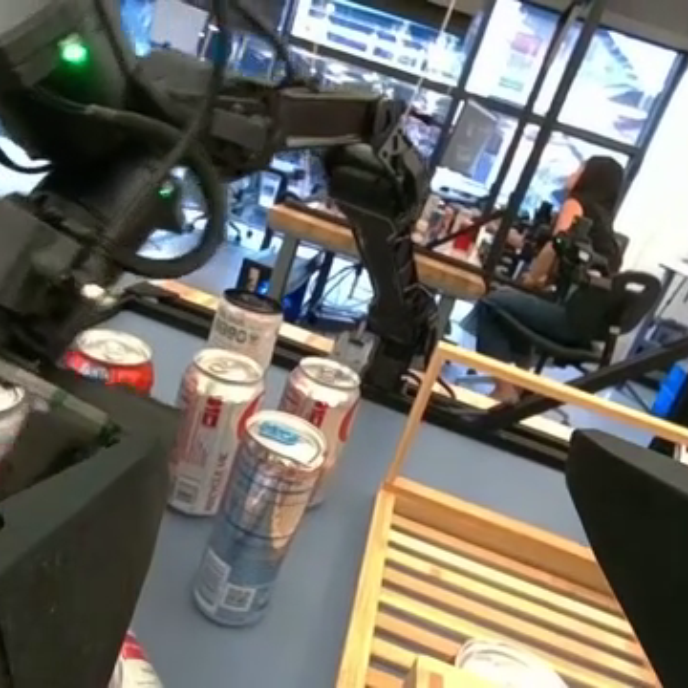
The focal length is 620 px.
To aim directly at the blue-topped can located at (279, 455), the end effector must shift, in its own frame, down.
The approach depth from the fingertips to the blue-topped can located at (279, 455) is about 0.22 metres.
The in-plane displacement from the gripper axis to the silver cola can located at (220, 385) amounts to 0.08 metres to the left and 0.12 metres down.
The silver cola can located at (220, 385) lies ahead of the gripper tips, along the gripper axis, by 0.32 metres.
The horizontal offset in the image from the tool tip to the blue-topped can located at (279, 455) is 0.03 metres to the left.
